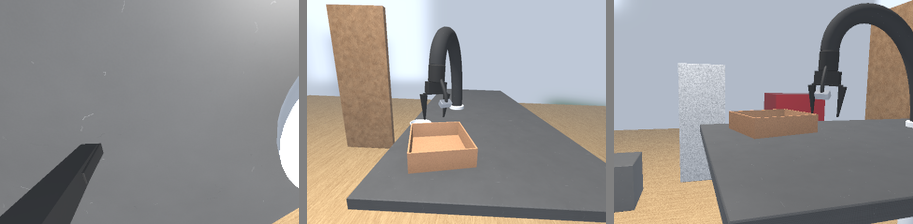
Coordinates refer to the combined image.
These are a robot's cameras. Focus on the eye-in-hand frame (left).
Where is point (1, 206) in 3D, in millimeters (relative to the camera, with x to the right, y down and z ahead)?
(-101, 66, 175)

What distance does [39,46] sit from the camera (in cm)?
11.0

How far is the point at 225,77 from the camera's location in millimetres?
105

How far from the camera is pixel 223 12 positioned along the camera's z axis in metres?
0.091

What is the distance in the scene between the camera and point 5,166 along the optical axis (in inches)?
6.02

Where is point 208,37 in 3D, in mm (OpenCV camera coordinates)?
(26, -32, 97)

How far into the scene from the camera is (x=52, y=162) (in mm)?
147

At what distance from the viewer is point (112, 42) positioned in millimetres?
104

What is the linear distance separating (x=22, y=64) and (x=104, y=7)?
1.89 inches

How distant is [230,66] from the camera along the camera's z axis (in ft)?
0.335

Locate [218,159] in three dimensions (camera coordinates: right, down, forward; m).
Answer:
(0.042, 0.029, 0.132)

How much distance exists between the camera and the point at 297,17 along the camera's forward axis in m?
0.087

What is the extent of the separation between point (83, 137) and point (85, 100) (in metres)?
0.024

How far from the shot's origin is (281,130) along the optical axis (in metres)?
0.082
